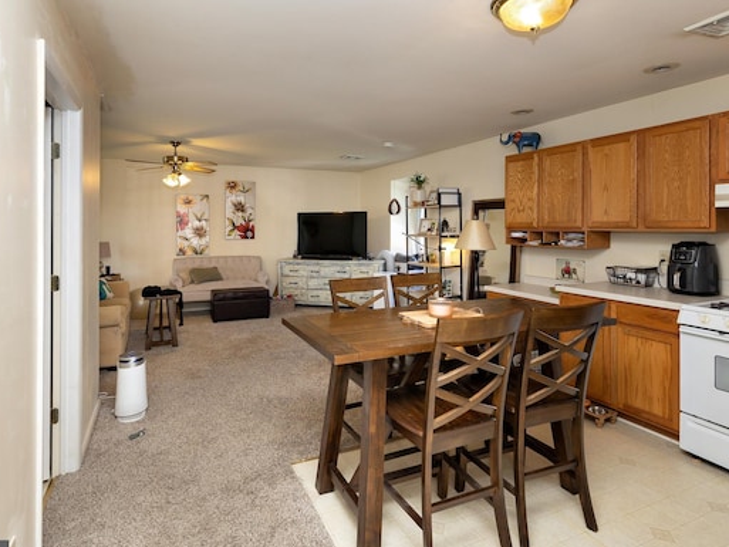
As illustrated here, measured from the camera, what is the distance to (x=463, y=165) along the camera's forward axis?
5.62m

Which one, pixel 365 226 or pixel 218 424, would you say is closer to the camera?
pixel 218 424

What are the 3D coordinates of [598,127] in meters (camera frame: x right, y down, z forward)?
(2.05, -1.28, 3.97)

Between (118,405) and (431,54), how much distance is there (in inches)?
124

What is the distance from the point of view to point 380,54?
2.80m

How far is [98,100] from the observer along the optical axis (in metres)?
3.39

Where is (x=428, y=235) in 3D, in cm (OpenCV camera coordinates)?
(83, -50, 594)

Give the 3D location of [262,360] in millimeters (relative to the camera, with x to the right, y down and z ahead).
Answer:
(-1067, 902, 4761)

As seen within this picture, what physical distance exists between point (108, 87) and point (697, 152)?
4.16 metres

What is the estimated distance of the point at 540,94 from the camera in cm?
358

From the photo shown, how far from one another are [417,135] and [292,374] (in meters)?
2.91

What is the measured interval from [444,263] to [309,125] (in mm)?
2477

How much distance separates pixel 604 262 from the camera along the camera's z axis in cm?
400

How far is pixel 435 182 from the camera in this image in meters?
6.18

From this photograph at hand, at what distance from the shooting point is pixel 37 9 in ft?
5.69

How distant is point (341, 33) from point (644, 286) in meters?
2.89

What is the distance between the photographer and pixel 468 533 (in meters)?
2.06

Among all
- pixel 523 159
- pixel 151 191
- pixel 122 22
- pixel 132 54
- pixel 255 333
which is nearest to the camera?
pixel 122 22

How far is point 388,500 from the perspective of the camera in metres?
2.31

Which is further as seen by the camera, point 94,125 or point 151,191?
point 151,191

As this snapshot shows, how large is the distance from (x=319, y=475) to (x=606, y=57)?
3.00 metres

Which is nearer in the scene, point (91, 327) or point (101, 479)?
point (101, 479)

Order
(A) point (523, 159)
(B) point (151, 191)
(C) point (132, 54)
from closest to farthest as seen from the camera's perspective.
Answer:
(C) point (132, 54)
(A) point (523, 159)
(B) point (151, 191)
